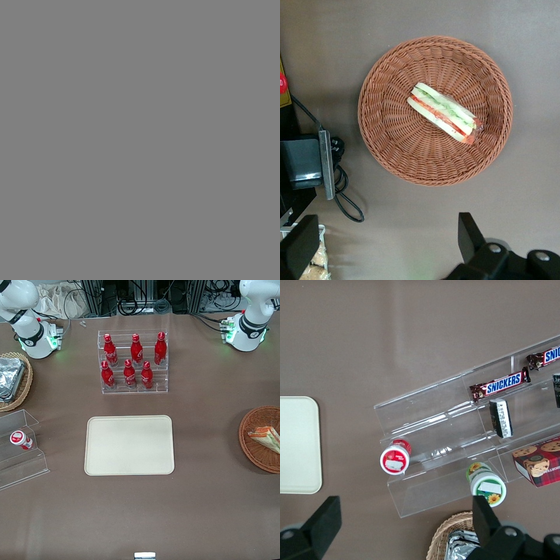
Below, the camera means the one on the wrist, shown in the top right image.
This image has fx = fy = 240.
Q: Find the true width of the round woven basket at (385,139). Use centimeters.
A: Around 29.2 cm across.
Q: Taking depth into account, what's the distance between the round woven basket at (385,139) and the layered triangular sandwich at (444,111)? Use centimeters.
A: approx 16.0 cm
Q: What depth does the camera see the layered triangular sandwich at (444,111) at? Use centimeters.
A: The camera is 41.4 cm from the layered triangular sandwich at (444,111).
